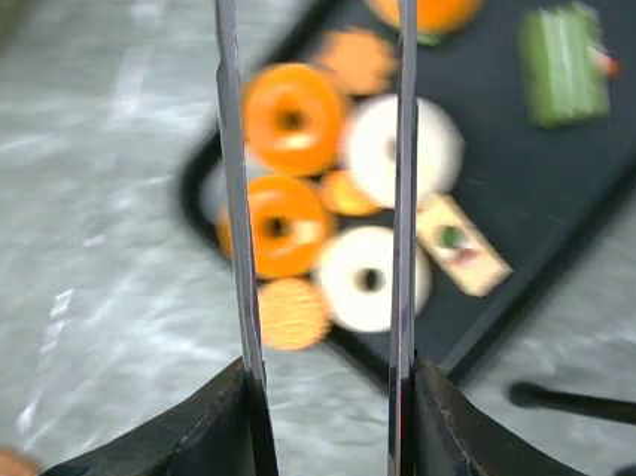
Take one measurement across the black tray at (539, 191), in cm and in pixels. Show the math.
Physical span ≈ 15.6 cm
Opposite edges: (439, 46), (622, 199)
Apparent span = √((622 − 439)² + (199 − 46)²) = 239 px
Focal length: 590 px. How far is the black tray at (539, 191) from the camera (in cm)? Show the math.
Distance = focal length × physical span ÷ apparent span = 590 × 15.6 ÷ 239 = 38.5 cm
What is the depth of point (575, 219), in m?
0.395
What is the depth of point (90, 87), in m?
0.399
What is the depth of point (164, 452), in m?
0.083
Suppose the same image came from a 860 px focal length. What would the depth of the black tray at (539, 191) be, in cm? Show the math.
Distance = focal length × physical span ÷ apparent span = 860 × 15.6 ÷ 239 = 56.1 cm
